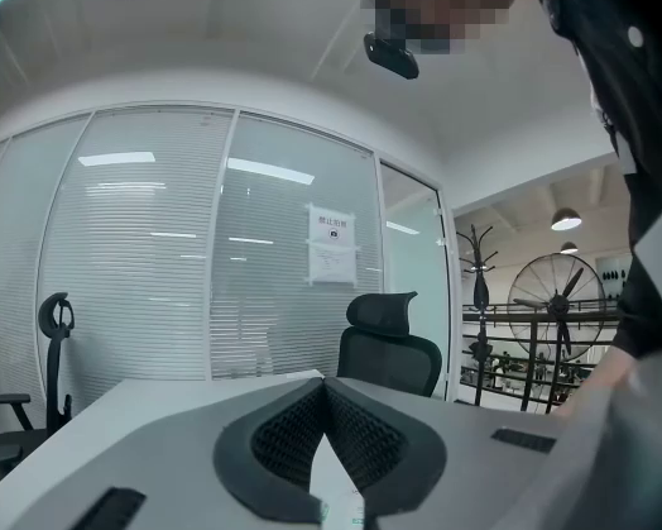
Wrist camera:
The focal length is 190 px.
At what distance from the camera does the spot at (x=361, y=184) appear, in metres? Looks like 1.37 m.
how far away is the spot at (x=303, y=246) from the camera in this shot
(Unit: metres) I'd say 1.07 m.
What's the distance between the spot at (x=358, y=165) and the spot at (x=361, y=184), in metres? About 0.17 m, straight-line.
Calculate the distance from the spot at (x=303, y=246) to the spot at (x=408, y=230). (Unit: metres) It's about 0.98 m.
What depth would a depth sensor at the camera report for the spot at (x=358, y=165), in metres? I'd say 1.39 m.
In this image, is the spot at (x=408, y=230) over 0.6 m away from the camera? Reply YES or NO. YES
